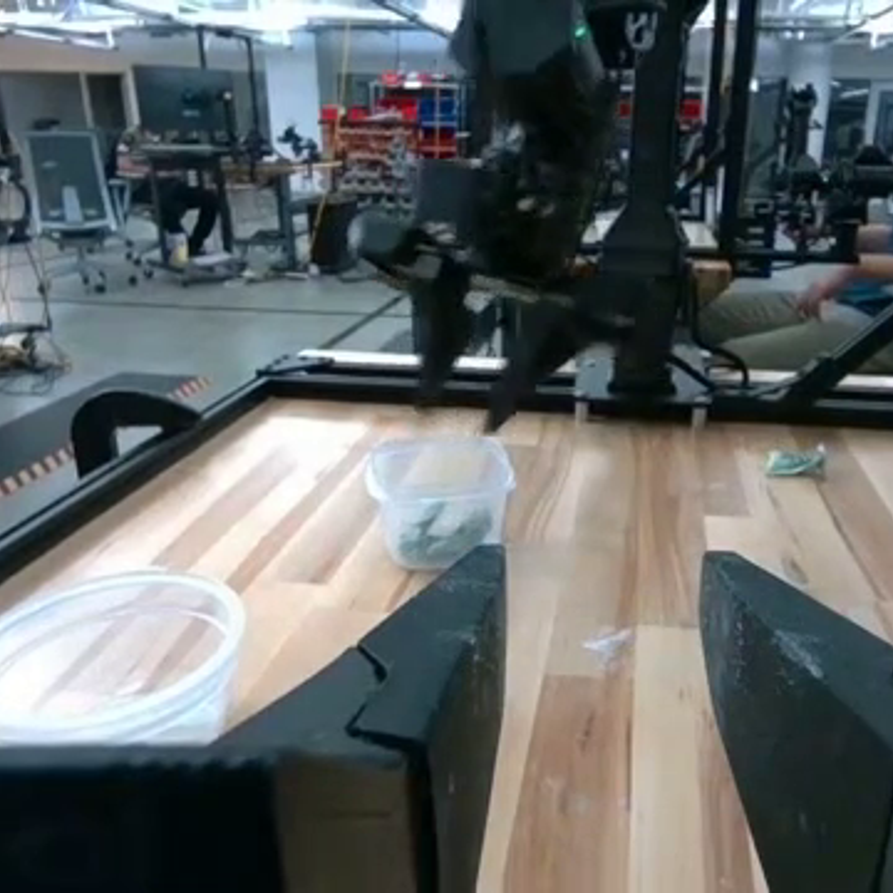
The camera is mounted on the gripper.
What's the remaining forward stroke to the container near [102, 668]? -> 0.231 meters.
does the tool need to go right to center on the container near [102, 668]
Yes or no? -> No.
